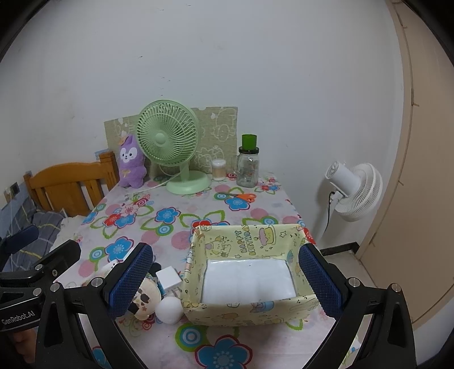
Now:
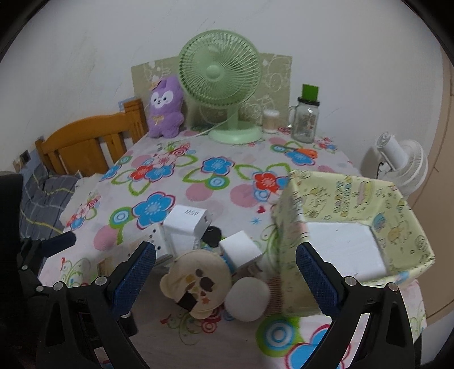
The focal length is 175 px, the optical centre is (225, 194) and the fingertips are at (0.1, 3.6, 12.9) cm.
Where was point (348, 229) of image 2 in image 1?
[261, 264]
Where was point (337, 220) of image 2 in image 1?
[249, 258]
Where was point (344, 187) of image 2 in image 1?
[243, 234]
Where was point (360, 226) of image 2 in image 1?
[274, 260]
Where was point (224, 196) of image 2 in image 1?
[166, 241]
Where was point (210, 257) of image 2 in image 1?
[147, 282]
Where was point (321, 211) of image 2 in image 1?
[229, 252]
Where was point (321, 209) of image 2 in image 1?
[228, 250]
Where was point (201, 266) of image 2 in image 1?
[140, 287]
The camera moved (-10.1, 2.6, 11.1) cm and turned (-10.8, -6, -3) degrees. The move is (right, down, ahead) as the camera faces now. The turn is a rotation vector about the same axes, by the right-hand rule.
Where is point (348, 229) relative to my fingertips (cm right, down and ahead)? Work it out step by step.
Same point in image 1: (261, 264)
Lens distortion: too large to triangulate
Depth by eye ≈ 23.0 cm
Right of the camera ≈ 20.0 cm
Down from the camera ≈ 5.7 cm
Offset = (right, down, depth) − fingertips = (20.0, 5.7, 23.0) − (0.1, 3.6, 12.9) = (19.9, 2.1, 10.1) cm
Between the fingers? no
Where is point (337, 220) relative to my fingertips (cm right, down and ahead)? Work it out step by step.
Same point in image 1: (249, 258)
Lens distortion: too large to triangulate
Depth by eye ≈ 23.7 cm
Right of the camera ≈ 17.9 cm
Down from the camera ≈ 4.2 cm
Offset = (right, down, depth) − fingertips = (17.9, 4.2, 23.7) − (0.1, 3.6, 12.9) = (17.8, 0.6, 10.8) cm
Between the fingers? no
